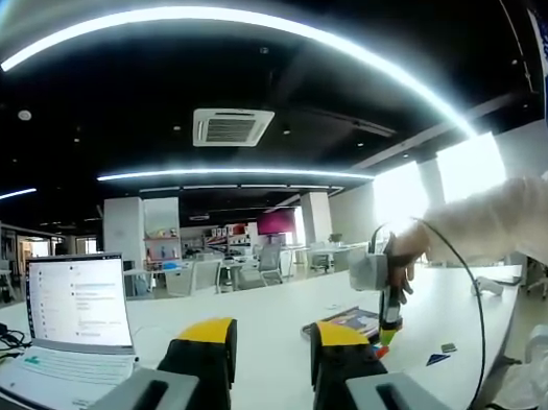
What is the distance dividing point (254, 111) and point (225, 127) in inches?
16.47

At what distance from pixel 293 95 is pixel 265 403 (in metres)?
2.732

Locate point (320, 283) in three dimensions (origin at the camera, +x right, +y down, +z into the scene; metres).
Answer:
(0.262, 0.426, 1.147)

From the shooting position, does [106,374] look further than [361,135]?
No

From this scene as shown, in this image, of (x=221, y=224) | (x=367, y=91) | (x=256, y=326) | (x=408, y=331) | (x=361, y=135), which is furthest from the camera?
(x=221, y=224)

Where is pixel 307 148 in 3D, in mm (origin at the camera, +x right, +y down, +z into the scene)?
(571, -962, 3675)

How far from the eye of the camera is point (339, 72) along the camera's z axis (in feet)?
6.857

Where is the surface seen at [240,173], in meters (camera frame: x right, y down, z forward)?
(-0.635, -0.602, 4.194)

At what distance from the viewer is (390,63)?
1670mm

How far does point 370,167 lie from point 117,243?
19.087 feet

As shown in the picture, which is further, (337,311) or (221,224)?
(221,224)

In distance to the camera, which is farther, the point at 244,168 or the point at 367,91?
the point at 244,168

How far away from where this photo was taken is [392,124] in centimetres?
307.3

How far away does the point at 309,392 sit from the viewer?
0.836 feet

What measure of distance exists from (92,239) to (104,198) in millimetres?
1052

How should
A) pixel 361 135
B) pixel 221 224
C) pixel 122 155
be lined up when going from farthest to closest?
pixel 221 224 > pixel 361 135 > pixel 122 155

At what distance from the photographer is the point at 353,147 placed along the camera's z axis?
377.1 centimetres

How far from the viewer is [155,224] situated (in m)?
3.521

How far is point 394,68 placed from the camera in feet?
5.620

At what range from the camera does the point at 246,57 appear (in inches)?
71.45

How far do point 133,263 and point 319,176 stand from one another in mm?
4475

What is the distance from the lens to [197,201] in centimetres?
465.5

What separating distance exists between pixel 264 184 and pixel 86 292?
441.0 centimetres
